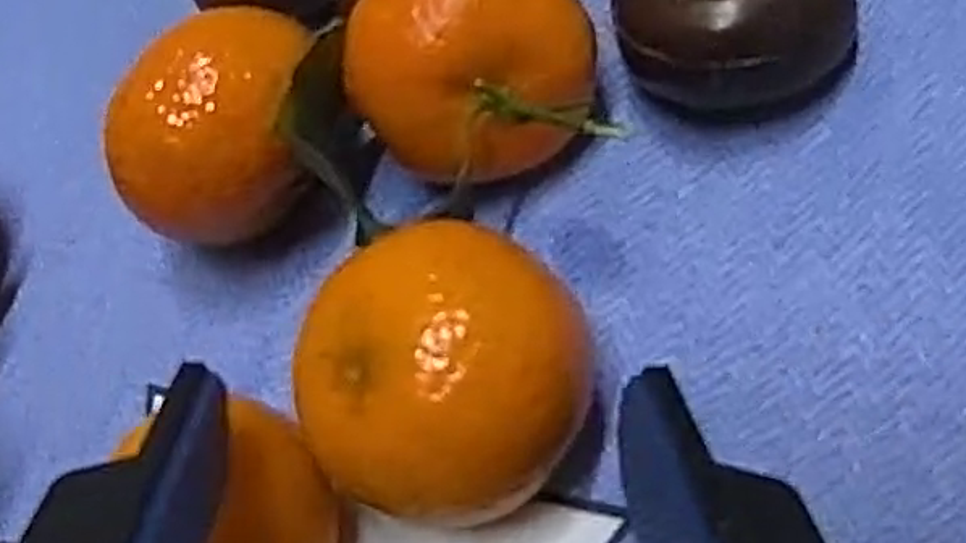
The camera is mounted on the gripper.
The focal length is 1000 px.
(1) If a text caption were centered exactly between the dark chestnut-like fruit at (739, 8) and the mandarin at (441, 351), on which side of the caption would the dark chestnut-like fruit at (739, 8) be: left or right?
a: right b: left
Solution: a
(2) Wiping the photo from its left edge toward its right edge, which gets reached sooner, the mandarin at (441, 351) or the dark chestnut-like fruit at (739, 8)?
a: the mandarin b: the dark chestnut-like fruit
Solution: a
